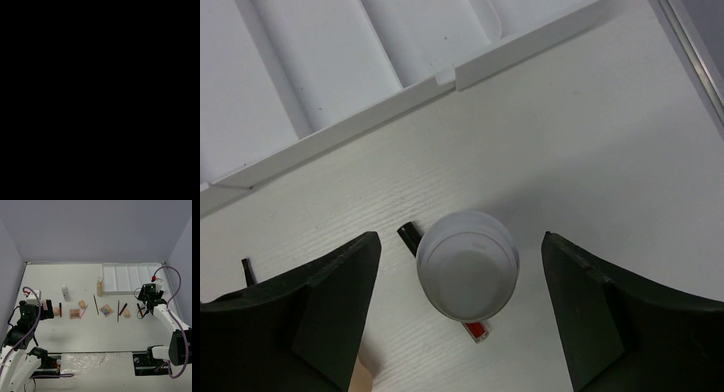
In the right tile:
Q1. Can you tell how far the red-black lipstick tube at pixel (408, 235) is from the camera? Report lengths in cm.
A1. approximately 24.0 cm

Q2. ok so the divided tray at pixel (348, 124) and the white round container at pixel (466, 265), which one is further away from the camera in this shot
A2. the divided tray

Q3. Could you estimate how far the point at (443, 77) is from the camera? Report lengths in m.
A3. approximately 0.230 m

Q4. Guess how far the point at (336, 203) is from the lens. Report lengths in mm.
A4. approximately 251 mm

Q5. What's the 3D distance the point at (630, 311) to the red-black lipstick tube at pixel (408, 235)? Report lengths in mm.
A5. approximately 186 mm

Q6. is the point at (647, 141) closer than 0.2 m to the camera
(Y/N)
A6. N

